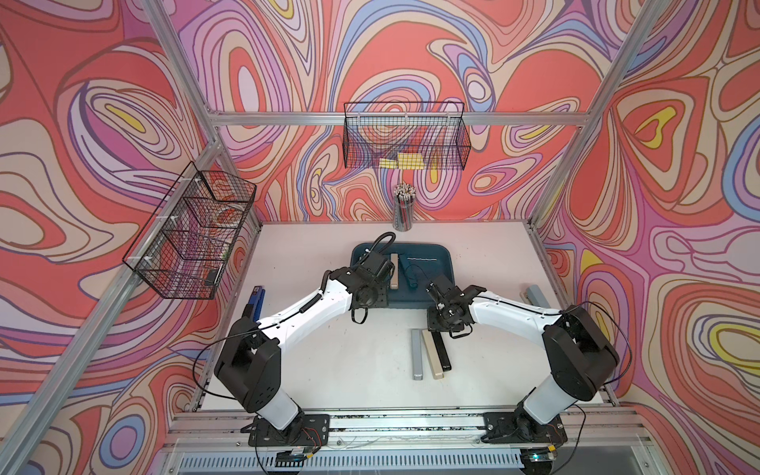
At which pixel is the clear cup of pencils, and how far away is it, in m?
(404, 205), 1.093 m
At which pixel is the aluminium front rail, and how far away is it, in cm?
(361, 443), 73.9 cm
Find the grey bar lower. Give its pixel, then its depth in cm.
(416, 335), 87.9 cm
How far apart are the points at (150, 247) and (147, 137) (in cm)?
26.2
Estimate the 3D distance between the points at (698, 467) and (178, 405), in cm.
124.3
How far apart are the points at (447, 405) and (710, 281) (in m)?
0.64
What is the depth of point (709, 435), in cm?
59.8
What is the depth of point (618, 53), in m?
0.79
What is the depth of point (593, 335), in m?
0.48
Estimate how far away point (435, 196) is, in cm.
117.6
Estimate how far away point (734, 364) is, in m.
0.55
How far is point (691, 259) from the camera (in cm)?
62.5
